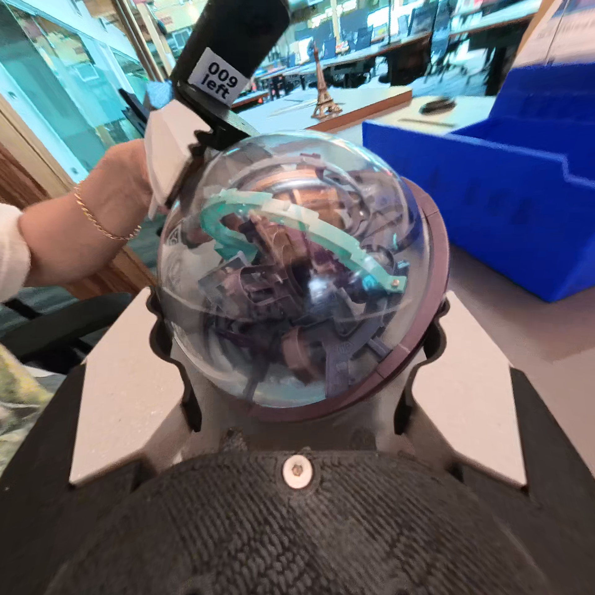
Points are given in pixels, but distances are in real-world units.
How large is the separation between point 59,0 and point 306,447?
25.530ft

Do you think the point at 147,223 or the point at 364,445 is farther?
the point at 147,223

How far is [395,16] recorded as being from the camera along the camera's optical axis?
3.937m

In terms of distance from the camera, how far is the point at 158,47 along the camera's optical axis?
14.952 feet

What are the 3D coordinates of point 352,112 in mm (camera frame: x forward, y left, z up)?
(762, -167, 565)

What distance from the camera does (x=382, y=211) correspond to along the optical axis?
98mm

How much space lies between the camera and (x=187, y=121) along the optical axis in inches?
5.66

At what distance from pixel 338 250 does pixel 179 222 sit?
0.222 ft

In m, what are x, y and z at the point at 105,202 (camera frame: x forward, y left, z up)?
(0.281, 0.215, 0.107)

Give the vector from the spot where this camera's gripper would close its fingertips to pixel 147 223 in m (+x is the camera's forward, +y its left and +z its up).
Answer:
(2.805, 1.779, 0.858)

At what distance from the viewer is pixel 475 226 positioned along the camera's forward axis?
0.222m

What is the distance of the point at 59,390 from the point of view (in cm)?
6.9

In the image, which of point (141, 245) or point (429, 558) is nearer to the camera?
point (429, 558)

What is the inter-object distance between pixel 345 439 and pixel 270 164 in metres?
0.160

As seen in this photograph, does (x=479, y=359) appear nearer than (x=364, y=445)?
No

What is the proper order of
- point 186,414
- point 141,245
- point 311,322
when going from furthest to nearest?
point 141,245 → point 311,322 → point 186,414

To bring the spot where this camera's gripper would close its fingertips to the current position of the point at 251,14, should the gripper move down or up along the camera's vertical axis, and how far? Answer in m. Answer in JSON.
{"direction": "up", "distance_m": 0.172}

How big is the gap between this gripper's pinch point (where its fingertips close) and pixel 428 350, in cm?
8.2

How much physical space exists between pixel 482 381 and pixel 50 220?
1.391 feet

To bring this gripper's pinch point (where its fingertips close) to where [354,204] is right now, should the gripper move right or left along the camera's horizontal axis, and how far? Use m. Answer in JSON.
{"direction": "right", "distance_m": 0.022}

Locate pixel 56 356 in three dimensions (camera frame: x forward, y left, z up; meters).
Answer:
(0.421, 0.406, -0.099)

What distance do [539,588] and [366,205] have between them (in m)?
0.100

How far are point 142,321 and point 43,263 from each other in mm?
345

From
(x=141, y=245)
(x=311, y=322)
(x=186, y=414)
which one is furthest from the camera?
(x=141, y=245)

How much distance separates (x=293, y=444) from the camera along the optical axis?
163mm

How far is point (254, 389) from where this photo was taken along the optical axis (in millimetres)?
104

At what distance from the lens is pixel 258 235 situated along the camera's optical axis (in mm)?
93
